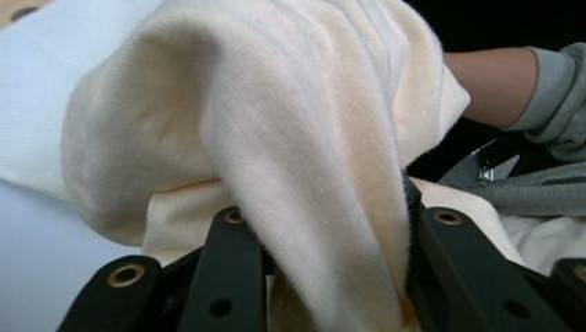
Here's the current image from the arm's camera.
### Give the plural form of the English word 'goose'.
Geese

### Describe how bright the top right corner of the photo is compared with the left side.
The top right corner is very dark, while the left side is much brighter.

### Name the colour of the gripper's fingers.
The gripper's fingers are black.

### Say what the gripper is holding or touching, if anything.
The gripper is holding a piece of soft, cream-coloured fabric.

### Could you work out the distance between the cloth at (290, 139) and pixel (506, 108)? Use centimetres. A rough figure will do.
37 centimeters.

### How do pixel (535, 56) and the cloth at (290, 139) compare, which is closer to the camera?
The cloth at (290, 139).

### For this image, is pixel (438, 302) less than 9.9 centimeters away from the camera? True or false?
True.

### From where this photo was taken, how far away is pixel (178, 111)? Use centimetres. A rough figure will do.
9 centimeters.

